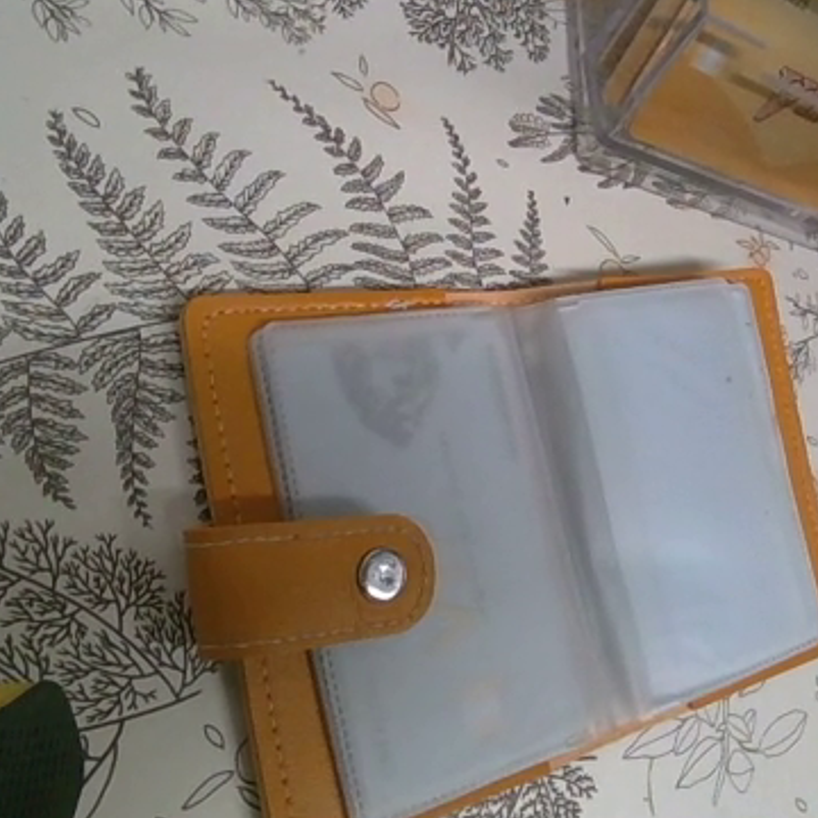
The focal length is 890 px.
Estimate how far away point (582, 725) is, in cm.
18.1
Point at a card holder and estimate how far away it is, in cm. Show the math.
Pixel: (573, 460)
Opposite edges: (446, 291), (551, 765)
Size in pixels = √((551 − 446)² + (765 − 291)²) = 485 px
Actual size ≈ 10.1 cm
Distance = focal length × actual size ÷ size in pixels = 890 × 10.1 ÷ 485 = 18.5 cm
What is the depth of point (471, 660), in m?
0.171
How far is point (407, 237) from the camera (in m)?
0.200
